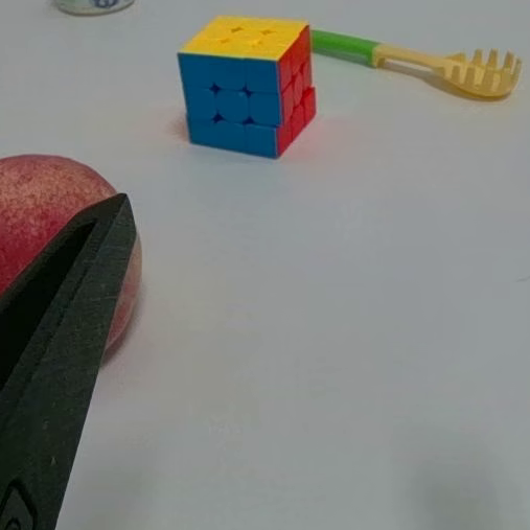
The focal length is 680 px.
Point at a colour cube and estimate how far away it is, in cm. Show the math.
Position in the image: (245, 61)
Endpoints: (246, 18), (246, 153)
Span in pixels = 153 - 18 = 135 px
True span: about 7.3 cm
Depth = focal length * true span / span in pixels = 680 * 7.3 / 135 = 36.8 cm
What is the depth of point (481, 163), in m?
0.36
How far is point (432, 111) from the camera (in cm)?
40.8
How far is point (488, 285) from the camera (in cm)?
28.3
